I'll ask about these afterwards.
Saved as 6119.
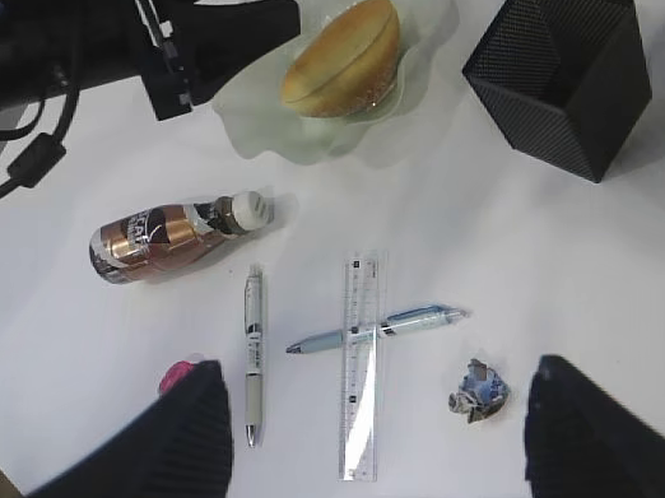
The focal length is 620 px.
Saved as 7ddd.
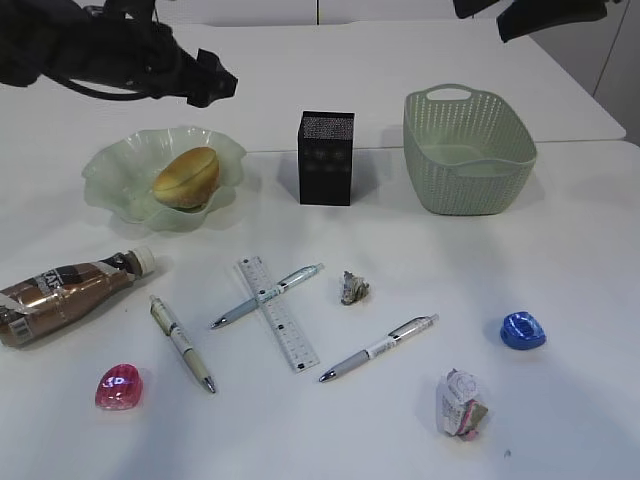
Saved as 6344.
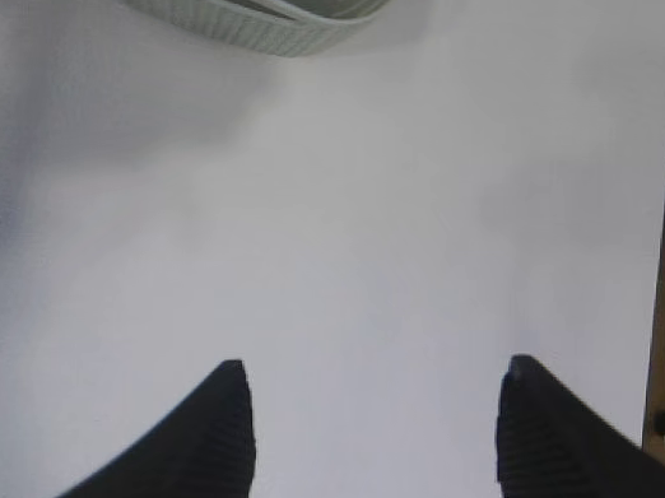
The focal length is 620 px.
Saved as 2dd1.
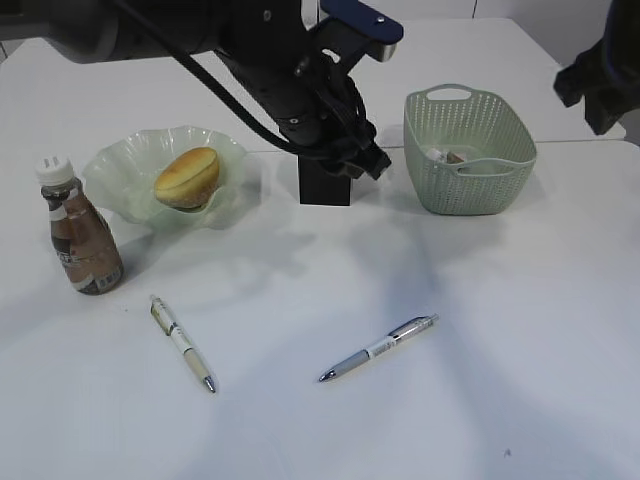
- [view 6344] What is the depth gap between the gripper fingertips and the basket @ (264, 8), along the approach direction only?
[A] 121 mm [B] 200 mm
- [B]
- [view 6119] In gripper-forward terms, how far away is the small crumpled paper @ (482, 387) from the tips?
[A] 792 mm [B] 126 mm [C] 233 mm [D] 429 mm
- [C]
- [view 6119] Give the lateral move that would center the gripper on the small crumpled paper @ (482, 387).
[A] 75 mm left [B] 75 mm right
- [B]
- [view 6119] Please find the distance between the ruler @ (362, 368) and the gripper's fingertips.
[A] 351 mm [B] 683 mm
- [A]
